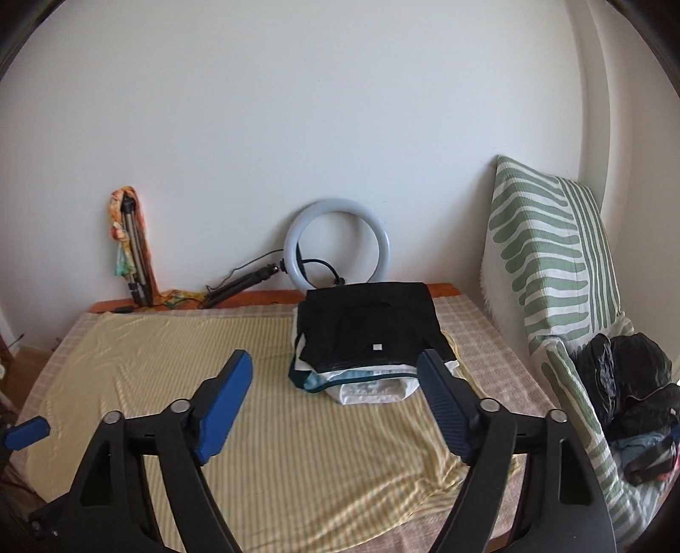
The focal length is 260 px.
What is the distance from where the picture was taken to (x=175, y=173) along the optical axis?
469 millimetres

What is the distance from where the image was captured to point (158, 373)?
15.29 inches

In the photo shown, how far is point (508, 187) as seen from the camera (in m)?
0.582

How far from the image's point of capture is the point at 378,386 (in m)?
0.385

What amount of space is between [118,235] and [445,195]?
2.703ft

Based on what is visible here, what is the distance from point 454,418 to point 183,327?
58.3 cm

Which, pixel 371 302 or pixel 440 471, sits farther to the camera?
pixel 371 302

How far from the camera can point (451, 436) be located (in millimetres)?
72

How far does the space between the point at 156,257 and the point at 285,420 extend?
1.704 ft

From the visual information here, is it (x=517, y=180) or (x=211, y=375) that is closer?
(x=211, y=375)

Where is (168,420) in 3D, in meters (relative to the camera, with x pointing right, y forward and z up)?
(-0.052, 0.061, -0.043)

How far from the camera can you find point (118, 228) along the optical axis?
44.4 cm

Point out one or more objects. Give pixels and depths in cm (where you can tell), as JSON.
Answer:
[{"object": "folded tripod", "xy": [136, 259], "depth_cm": 50.9}, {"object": "green striped cushion", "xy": [548, 255], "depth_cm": 50.3}, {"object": "ring light", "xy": [335, 242]}]

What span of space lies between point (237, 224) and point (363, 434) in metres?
0.498

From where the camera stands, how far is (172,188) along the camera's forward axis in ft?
1.592

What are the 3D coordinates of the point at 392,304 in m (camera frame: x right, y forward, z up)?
(0.104, 0.459, -0.040)

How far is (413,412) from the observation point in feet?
1.154
